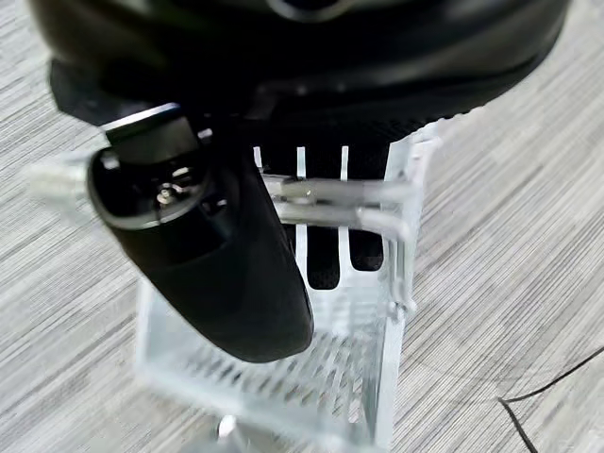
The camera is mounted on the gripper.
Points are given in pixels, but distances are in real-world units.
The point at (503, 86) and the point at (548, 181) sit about 85.5 cm from each other.
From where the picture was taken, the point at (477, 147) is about 72.3 cm away.
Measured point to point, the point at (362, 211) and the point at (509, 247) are 68.0 cm apart.
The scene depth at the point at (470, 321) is 58.7 cm.
